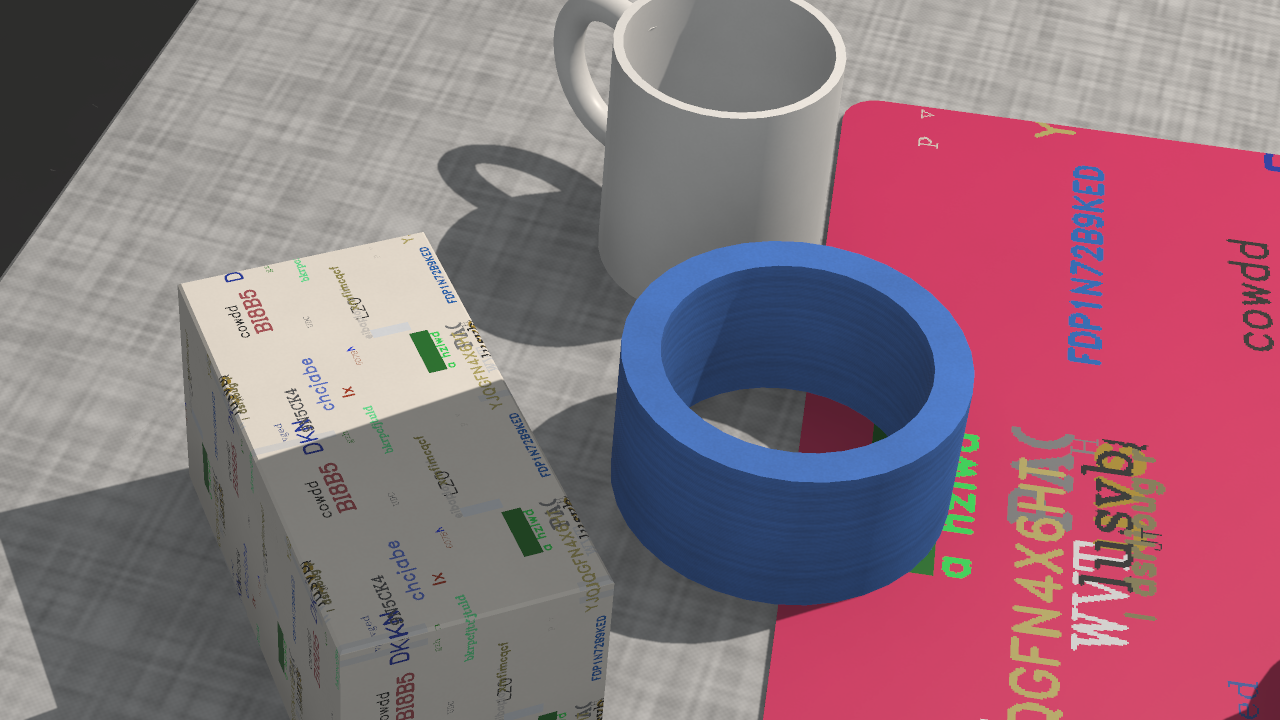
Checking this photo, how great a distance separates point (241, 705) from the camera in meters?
0.718

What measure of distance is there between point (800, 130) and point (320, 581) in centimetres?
22.6

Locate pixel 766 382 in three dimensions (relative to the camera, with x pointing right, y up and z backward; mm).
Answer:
(38, -7, -816)

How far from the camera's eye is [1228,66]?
3.140ft

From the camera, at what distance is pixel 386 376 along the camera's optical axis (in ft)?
2.318

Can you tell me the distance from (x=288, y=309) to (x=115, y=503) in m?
0.089

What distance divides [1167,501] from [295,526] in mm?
268

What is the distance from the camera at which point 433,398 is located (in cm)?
70.2

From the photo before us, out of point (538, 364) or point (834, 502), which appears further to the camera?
point (538, 364)

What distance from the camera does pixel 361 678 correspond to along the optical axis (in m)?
0.646

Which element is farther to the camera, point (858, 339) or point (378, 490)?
point (858, 339)

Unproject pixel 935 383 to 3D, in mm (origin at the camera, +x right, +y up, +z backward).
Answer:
(81, -6, -753)

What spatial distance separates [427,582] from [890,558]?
0.155 m

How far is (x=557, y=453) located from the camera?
31.28 inches

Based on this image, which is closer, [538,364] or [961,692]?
[961,692]

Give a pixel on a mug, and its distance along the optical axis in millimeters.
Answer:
(694, 153), 799 millimeters

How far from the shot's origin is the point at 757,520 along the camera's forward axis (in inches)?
28.85

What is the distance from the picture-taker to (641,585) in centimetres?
75.9

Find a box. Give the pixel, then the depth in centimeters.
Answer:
[386,496], 67.5 centimeters
